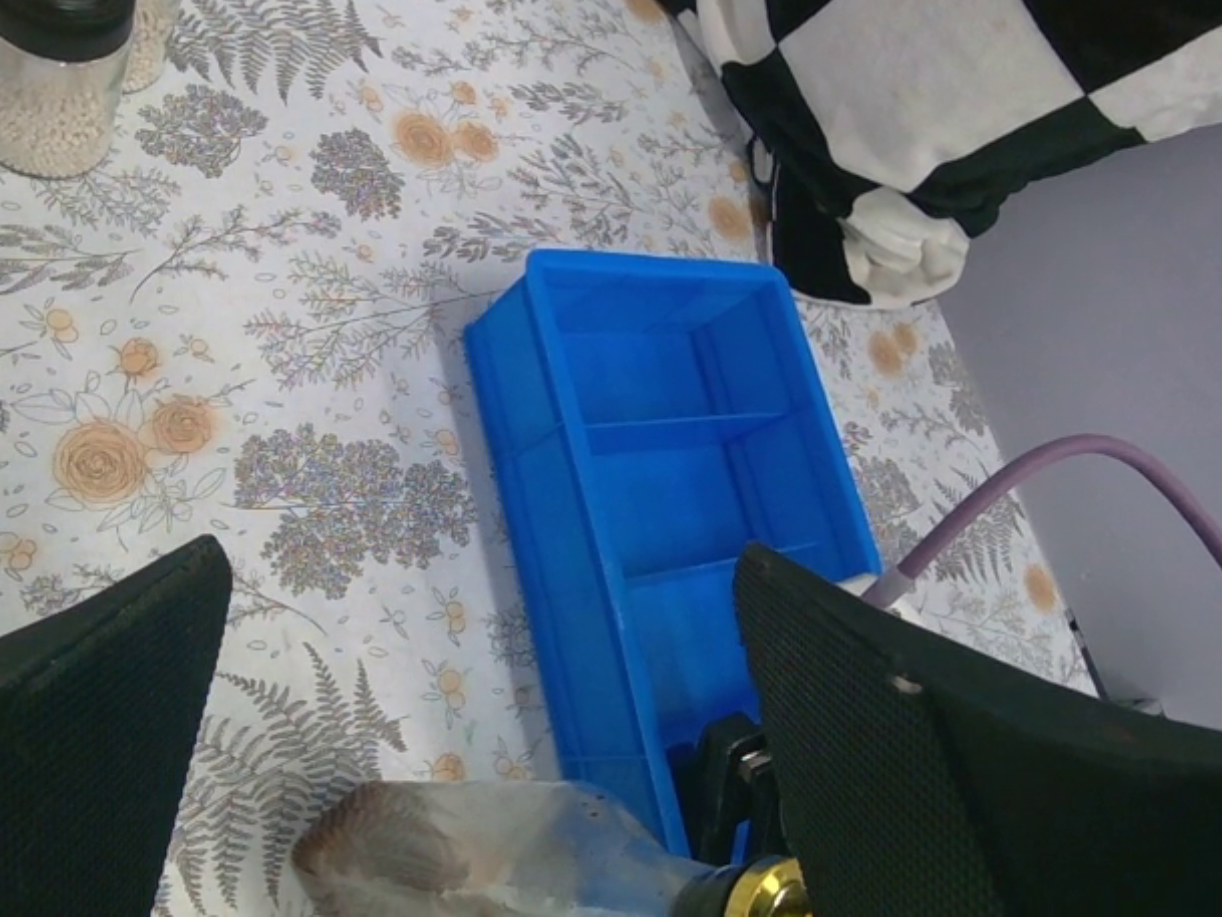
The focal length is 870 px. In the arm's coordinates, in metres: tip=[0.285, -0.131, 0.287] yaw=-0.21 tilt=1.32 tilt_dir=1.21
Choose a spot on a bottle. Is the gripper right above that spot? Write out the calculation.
Bottle: pixel (51, 3)
Where the gripper would land: (180, 709)
Offset right in the image ≈ -0.104 m
Offset up in the image ≈ 0.250 m
Image right, in the arm's axes = (cos(yaw), sin(yaw)) = (cos(-0.21), sin(-0.21)) = (0.978, -0.208)
Image up, in the arm's axes = (-sin(yaw), cos(yaw)) = (0.208, 0.978)
Move = offset right × image right + offset up × image up = -0.104 × (0.978, -0.208) + 0.250 × (0.208, 0.978) = (-0.050, 0.266) m
Target = tip + move = (0.285, -0.131) + (-0.050, 0.266) = (0.235, 0.135) m
Distance to move = √((-0.050)² + 0.266²) = 0.271 m
Lined up (within 0.02 m)? 0.271 ≥ 0.02, so no
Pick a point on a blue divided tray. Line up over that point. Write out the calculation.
Blue divided tray: pixel (653, 454)
Where the gripper would land: (180, 709)
Offset right in the image ≈ 0.264 m
Offset up in the image ≈ 0.170 m
Image right, in the arm's axes = (cos(yaw), sin(yaw)) = (cos(-0.21), sin(-0.21)) = (0.978, -0.208)
Image up, in the arm's axes = (-sin(yaw), cos(yaw)) = (0.208, 0.978)
Move = offset right × image right + offset up × image up = 0.264 × (0.978, -0.208) + 0.170 × (0.208, 0.978) = (0.294, 0.111) m
Target = tip + move = (0.285, -0.131) + (0.294, 0.111) = (0.579, -0.020) m
Distance to move = √(0.294² + 0.111²) = 0.314 m
Already lined up (within 0.02 m)? 0.314 ≥ 0.02, so no
